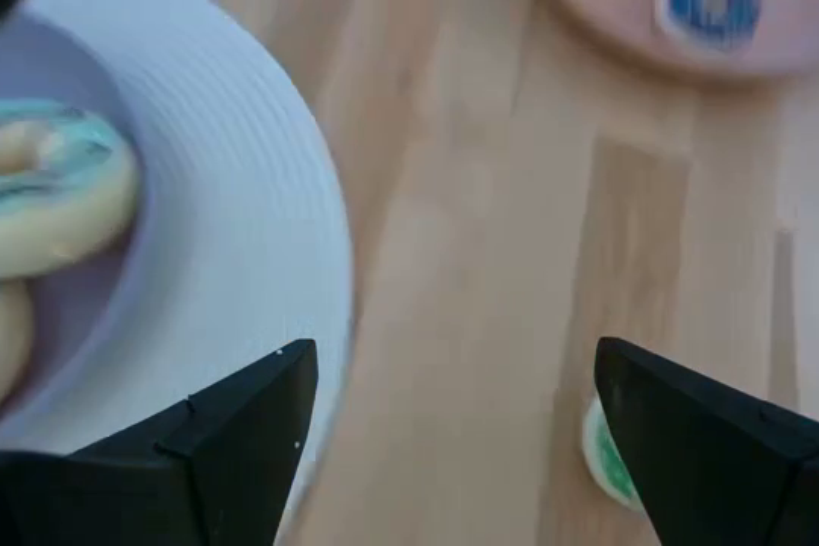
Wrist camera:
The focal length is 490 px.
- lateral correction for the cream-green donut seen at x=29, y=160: Left
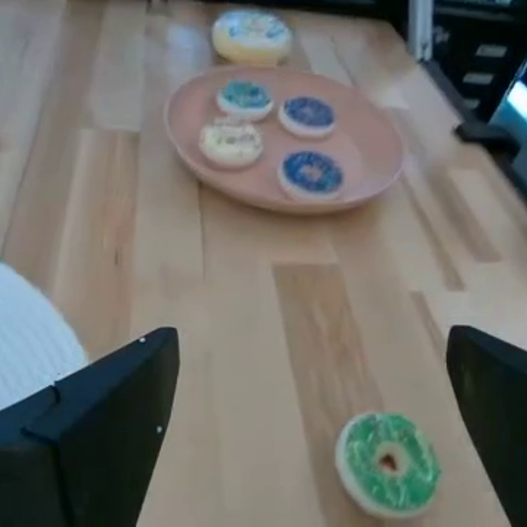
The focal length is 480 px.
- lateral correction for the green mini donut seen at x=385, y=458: Right
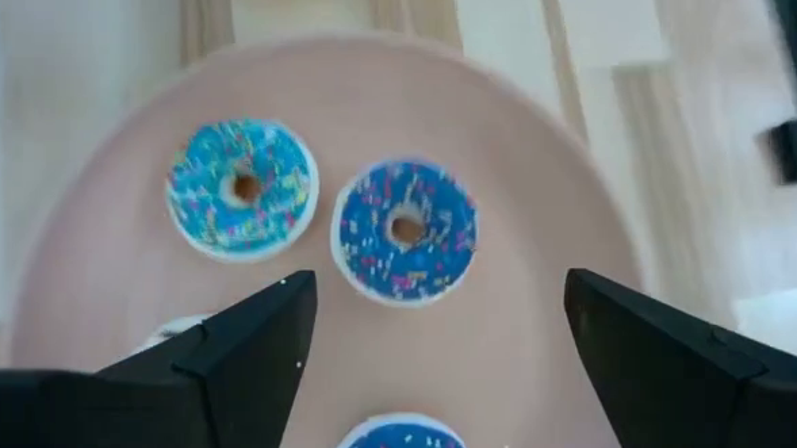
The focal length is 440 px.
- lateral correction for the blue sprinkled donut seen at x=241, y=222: Left
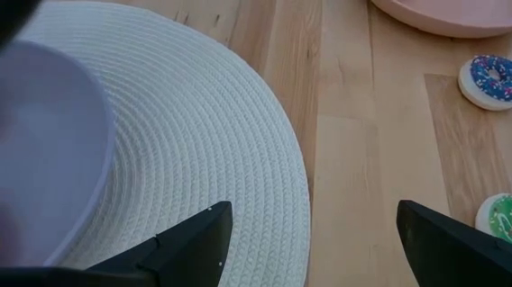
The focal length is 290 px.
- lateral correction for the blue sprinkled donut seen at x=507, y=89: Right
